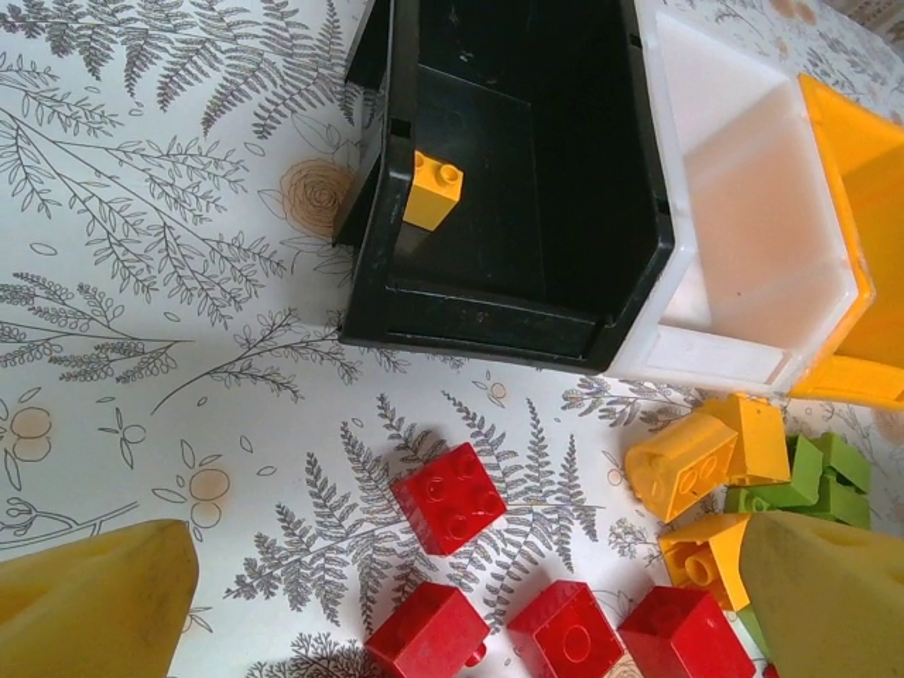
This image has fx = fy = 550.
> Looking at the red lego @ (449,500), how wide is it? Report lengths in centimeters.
About 3.5 centimeters.
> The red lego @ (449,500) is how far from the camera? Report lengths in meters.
About 0.207 meters.
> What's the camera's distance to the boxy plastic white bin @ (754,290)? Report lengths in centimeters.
Roughly 30.6 centimeters from the viewpoint.
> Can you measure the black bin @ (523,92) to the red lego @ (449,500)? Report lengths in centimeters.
Best guess: 22.9 centimeters.
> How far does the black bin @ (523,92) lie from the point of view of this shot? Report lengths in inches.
That's 12.2 inches.
